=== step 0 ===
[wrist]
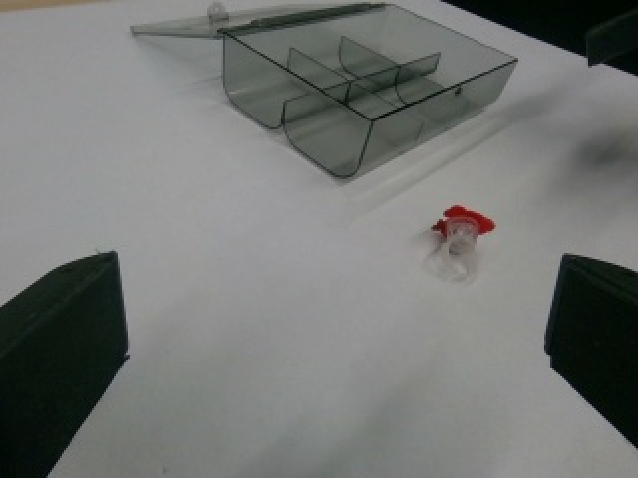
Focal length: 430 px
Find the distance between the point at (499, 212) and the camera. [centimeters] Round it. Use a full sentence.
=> The distance between the lens and the point at (499, 212) is 27 centimeters.
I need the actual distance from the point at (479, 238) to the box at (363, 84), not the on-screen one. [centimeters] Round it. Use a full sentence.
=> distance from the point at (479, 238) to the box at (363, 84) is roughly 14 centimeters
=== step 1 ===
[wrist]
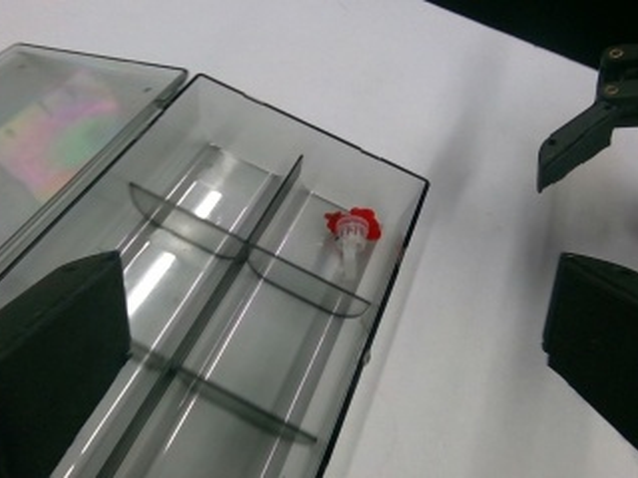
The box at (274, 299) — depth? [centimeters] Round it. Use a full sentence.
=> Relative to the camera, the box at (274, 299) sits at a depth of 20 centimeters.
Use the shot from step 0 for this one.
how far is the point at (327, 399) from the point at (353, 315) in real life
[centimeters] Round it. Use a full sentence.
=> The segment joining the point at (353, 315) and the point at (327, 399) has a length of 4 centimeters.
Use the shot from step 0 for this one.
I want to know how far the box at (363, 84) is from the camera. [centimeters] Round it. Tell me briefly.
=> The depth of the box at (363, 84) is 31 centimeters.
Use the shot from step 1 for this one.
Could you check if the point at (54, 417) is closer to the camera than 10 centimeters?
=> yes
